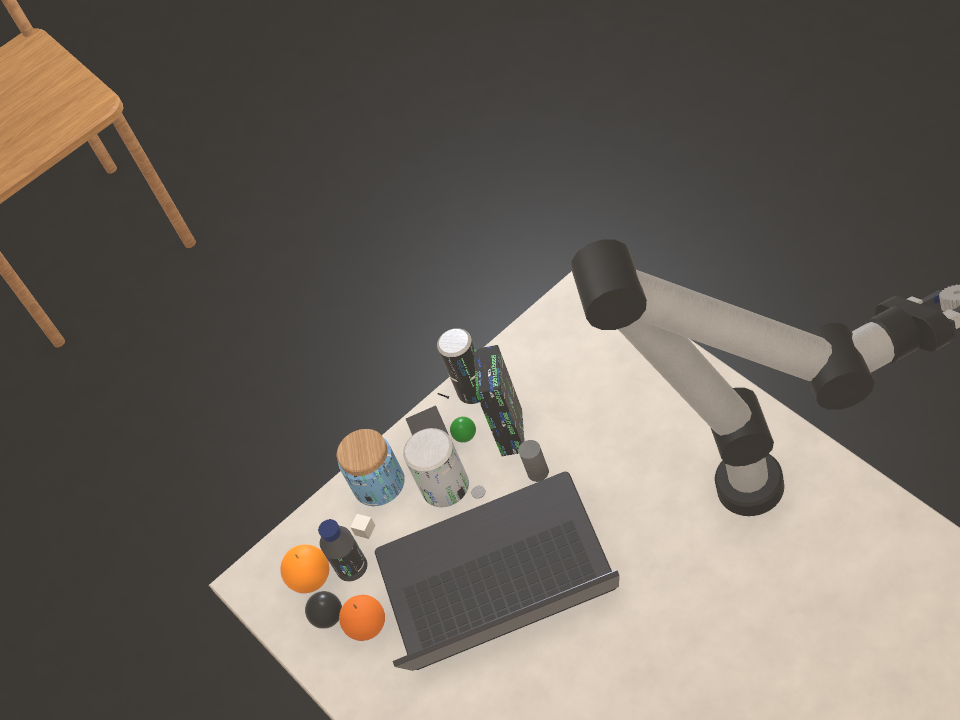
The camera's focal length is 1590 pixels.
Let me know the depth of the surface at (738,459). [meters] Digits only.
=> 2.13
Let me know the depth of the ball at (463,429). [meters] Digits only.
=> 2.40
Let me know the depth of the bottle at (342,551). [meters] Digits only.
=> 2.27
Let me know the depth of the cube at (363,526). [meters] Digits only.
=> 2.36
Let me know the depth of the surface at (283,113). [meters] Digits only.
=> 3.94
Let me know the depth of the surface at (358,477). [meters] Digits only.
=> 2.34
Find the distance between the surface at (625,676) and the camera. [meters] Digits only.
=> 2.14
